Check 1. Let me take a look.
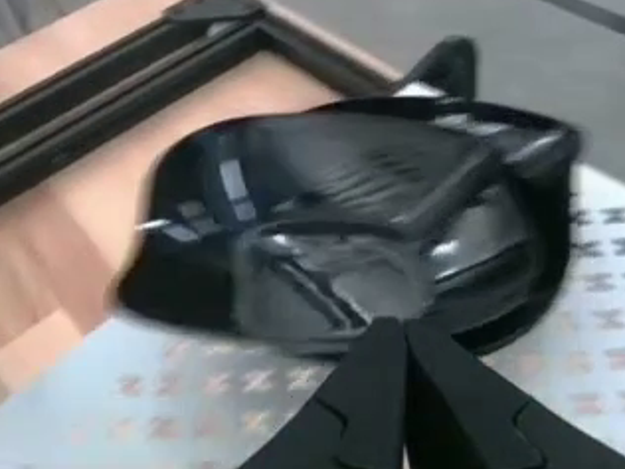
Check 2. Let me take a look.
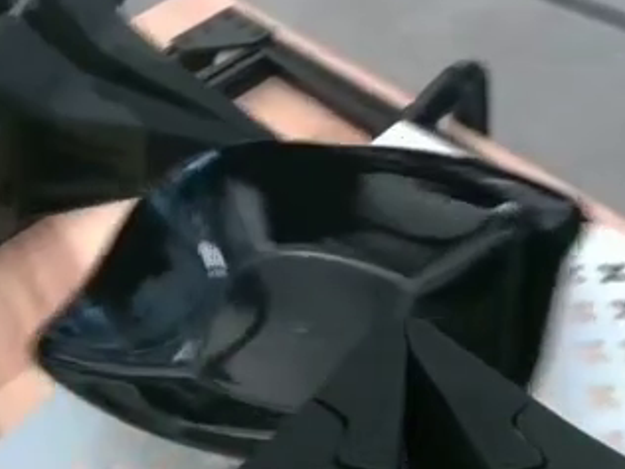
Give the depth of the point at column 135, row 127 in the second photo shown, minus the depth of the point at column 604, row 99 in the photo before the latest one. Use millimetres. -1434
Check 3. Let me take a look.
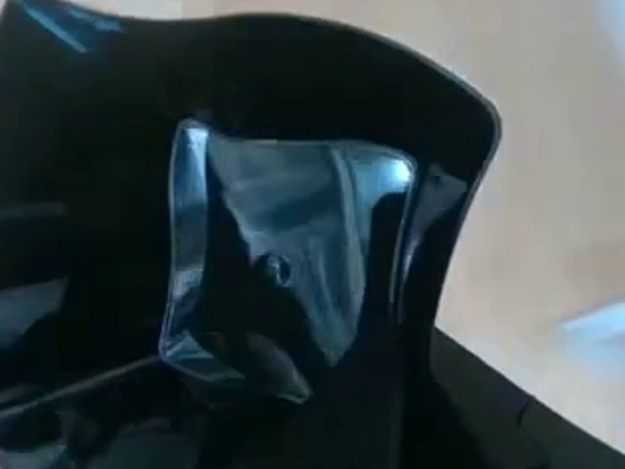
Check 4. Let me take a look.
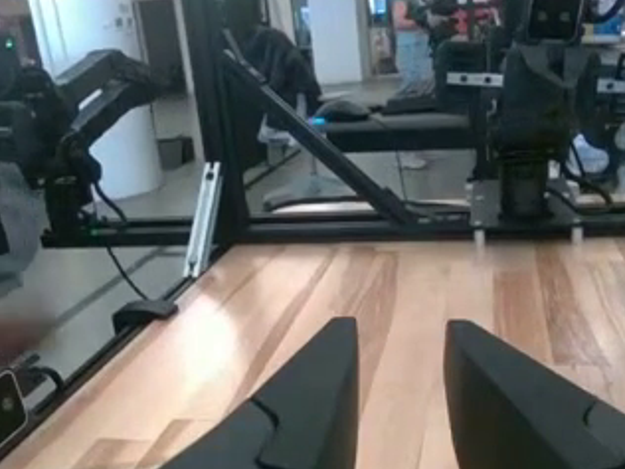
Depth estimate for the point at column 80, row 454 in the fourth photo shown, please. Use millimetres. 428
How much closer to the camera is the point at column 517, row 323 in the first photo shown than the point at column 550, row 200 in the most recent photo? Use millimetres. 605
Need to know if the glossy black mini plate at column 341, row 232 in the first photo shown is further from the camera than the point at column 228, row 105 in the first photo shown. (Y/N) N.
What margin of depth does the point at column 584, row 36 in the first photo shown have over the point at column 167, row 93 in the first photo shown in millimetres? 1310
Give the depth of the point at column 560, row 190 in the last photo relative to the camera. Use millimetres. 748
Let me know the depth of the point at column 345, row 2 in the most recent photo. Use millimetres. 3654
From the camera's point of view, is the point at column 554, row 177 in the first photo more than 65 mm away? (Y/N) Y.
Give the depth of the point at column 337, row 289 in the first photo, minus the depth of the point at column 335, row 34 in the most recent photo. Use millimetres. -3570
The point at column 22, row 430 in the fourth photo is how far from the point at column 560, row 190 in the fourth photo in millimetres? 604
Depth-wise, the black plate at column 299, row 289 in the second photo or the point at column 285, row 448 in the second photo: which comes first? point at column 285, row 448 in the second photo
